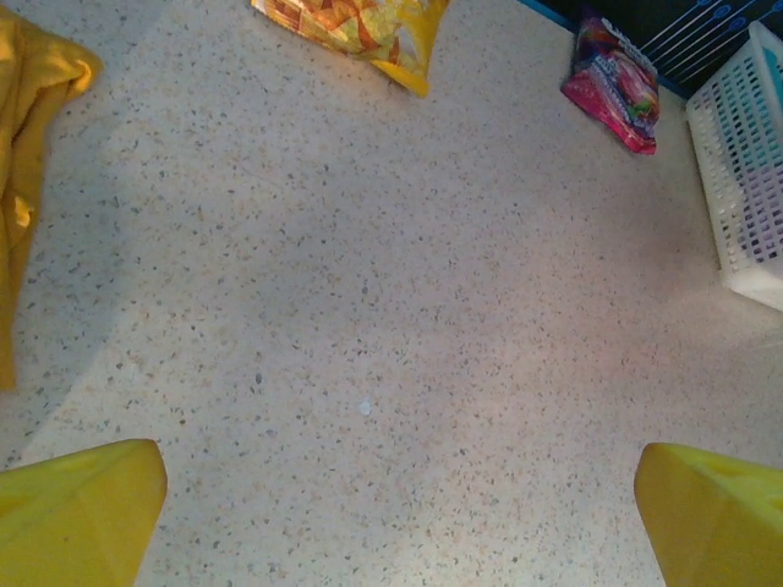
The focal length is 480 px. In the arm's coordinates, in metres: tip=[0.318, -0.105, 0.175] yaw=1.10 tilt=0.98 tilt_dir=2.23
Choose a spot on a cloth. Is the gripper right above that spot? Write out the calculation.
Cloth: at (47, 70)
Where the gripper would land: (213, 473)
Error right in the picture ≈ -0.105 m
Error up in the picture ≈ 0.170 m
Picture right, in the arm's axes = (cos(yaw), sin(yaw)) = (cos(1.10), sin(1.10)) = (0.454, 0.891)
Picture up, in the arm's axes = (-sin(yaw), cos(yaw)) = (-0.891, 0.454)
Move = error right · picture right + error up · picture up = -0.105 · (0.454, 0.891) + 0.170 · (-0.891, 0.454) = (-0.199, -0.016) m
Goal = tip + move = (0.318, -0.105) + (-0.199, -0.016) = (0.119, -0.121) m
Length of the move = √((-0.199)² + (-0.016)²) = 0.200 m
Lined up (within 0.02 m)? 0.200 ≥ 0.02, so no
